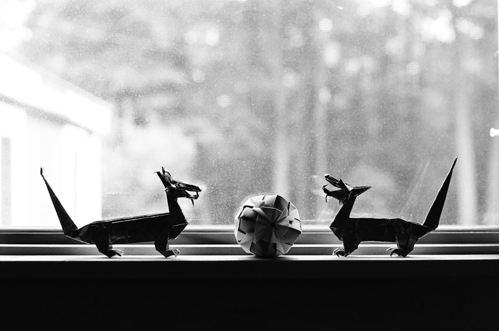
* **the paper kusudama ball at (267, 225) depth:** 50 centimeters
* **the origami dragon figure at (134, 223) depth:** 51 centimeters
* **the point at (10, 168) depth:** 59 centimeters
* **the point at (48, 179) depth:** 59 centimeters
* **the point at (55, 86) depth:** 59 centimeters
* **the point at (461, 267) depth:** 49 centimeters
